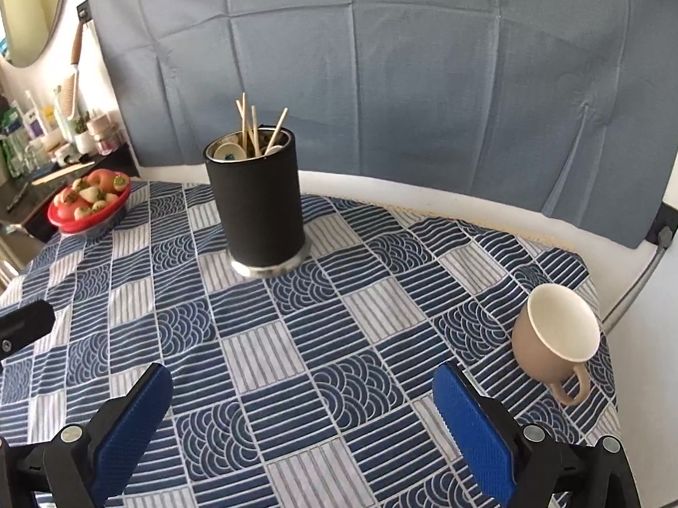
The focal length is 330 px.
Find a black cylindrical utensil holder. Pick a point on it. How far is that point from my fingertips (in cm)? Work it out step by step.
Where the fingertips would meet: at (300, 363), depth ≈ 12.9 cm
Black cylindrical utensil holder: at (256, 191), depth ≈ 33.9 cm
Forward = object depth − fingertip depth = 33.9 − 12.9 = 21.0 cm
Right of the fingertips ≈ -4.5 cm
Down from the fingertips ≈ -12.5 cm
Straight-line distance = √(forward² + right² + down²) = √(21.0² + (-4.5)² + (-12.5)²) = 24.8 cm
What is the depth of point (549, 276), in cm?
36.5
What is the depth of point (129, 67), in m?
0.541
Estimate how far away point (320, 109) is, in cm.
48.8
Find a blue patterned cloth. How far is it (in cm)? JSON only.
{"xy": [303, 460], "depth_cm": 25.6}
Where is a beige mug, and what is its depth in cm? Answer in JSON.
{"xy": [555, 332], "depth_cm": 27.2}
